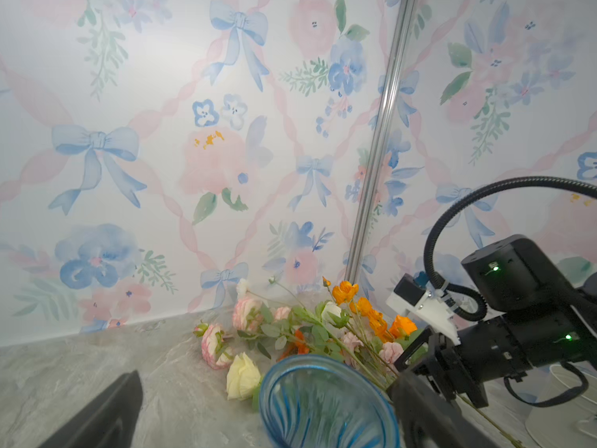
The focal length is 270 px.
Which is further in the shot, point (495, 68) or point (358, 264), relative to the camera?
point (358, 264)

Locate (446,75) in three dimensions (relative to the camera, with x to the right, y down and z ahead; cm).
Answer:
(40.1, -38.0, 80.4)

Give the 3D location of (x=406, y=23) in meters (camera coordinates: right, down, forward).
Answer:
(0.319, -0.564, 0.873)

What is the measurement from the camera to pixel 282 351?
57.7cm

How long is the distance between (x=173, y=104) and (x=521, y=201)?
0.807 m

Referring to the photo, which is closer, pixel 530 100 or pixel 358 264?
pixel 530 100

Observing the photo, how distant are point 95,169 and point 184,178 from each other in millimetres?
173

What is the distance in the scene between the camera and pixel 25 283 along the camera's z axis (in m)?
0.445

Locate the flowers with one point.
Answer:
(304,332)

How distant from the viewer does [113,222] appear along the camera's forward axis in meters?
0.520

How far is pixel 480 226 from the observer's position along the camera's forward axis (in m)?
0.737

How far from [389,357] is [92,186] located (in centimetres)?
69.3

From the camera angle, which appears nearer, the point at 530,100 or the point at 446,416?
the point at 446,416

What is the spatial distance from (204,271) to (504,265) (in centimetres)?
59.6

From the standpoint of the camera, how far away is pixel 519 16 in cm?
68.9

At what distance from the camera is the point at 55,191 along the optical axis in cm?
45.0

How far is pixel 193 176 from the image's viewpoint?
0.608 m

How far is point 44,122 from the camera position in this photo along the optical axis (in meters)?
0.424
